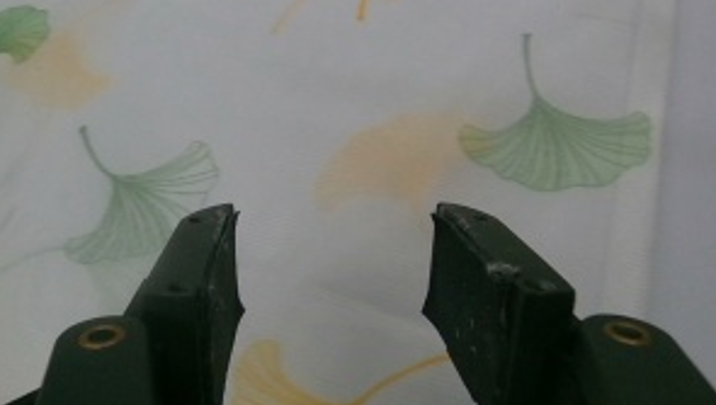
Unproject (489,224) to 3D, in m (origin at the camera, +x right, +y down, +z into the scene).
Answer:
(0.023, 0.004, 0.096)

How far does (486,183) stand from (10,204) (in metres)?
0.152

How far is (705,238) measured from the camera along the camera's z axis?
0.467ft

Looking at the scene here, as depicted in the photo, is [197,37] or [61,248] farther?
[197,37]

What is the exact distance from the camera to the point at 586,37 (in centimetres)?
18.0

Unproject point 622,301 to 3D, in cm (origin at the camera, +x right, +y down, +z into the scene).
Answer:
(6.5, 2.5, 13.6)

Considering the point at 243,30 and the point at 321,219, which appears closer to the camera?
the point at 321,219

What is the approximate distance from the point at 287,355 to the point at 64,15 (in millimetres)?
174

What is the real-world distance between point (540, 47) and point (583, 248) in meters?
0.072

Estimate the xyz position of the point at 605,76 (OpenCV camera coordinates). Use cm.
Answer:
(7.5, -3.8, 17.1)

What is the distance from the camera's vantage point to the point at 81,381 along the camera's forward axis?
5.9cm

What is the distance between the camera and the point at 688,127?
6.28 inches

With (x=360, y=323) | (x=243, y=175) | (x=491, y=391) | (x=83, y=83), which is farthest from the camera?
(x=83, y=83)

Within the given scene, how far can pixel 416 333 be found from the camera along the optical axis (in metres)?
0.135

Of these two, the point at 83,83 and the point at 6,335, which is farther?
the point at 83,83

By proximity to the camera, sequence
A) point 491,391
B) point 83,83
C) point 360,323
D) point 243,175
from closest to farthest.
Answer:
1. point 491,391
2. point 360,323
3. point 243,175
4. point 83,83

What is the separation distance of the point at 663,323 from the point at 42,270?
0.561ft

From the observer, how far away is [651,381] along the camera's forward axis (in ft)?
0.209

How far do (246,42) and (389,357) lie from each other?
4.93 inches

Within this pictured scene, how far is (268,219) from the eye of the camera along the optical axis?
0.509ft

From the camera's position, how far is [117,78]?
0.623 ft

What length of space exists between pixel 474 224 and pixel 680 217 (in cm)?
8.1

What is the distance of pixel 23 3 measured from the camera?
217mm
